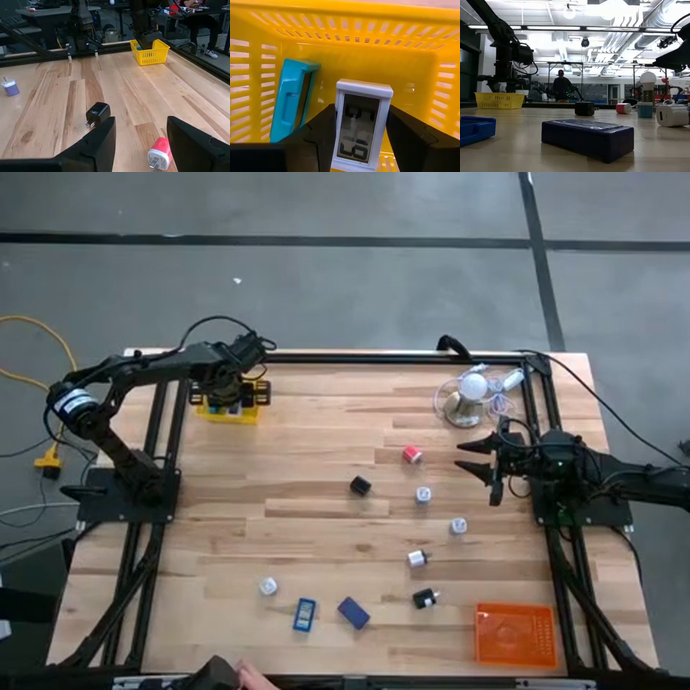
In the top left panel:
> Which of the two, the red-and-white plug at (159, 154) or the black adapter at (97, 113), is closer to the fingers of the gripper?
red-and-white plug
